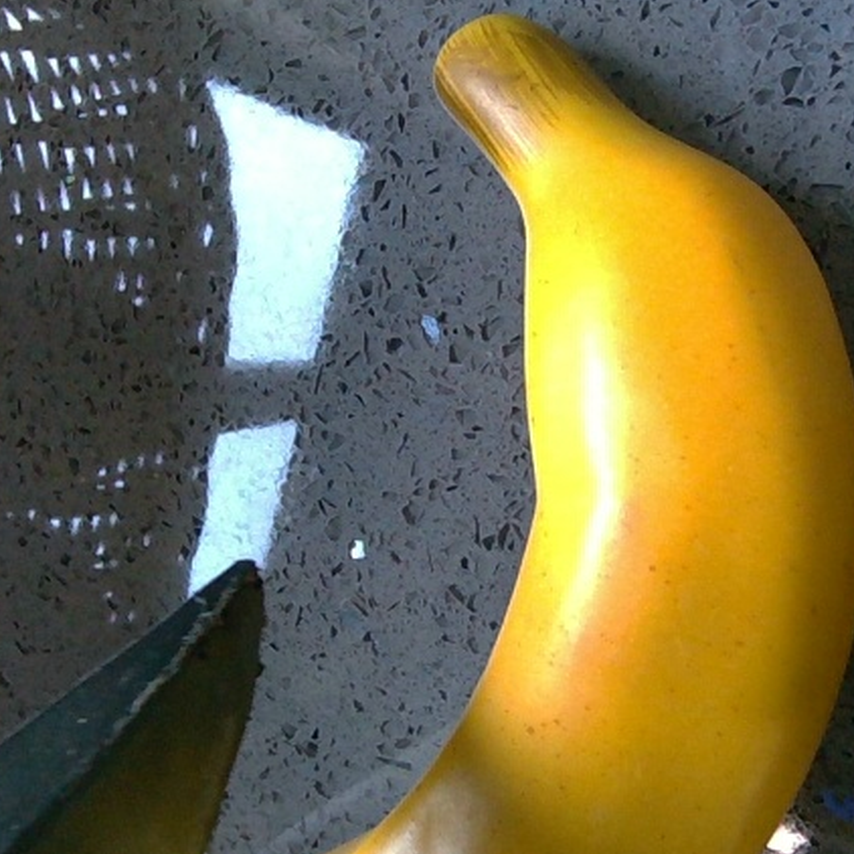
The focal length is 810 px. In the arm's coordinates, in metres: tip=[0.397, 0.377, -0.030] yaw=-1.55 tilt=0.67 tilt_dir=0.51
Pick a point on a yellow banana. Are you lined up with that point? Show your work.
Yellow banana: pixel (634, 741)
Going straight down, the gripper lands at: (583, 588)
Offset right in the picture: about 0.011 m
Offset up in the picture: about -0.010 m
Picture right, in the arm's axes = (cos(yaw), sin(yaw)) = (cos(-1.55), sin(-1.55)) = (0.021, -1.000)
Picture up, in the arm's axes = (-sin(yaw), cos(yaw)) = (1.000, 0.021)
Move = offset right * picture right + offset up * picture up = 0.011 * (0.021, -1.000) + (-0.010) * (1.000, 0.021) = (-0.010, -0.011) m
Target = tip + move = (0.397, 0.377) + (-0.010, -0.011) = (0.387, 0.366) m
Length of the move = sqrt((-0.010)^2 + (-0.011)^2) = 0.015 m
Lined up (within 0.02 m)? 0.015 < 0.02, so yes
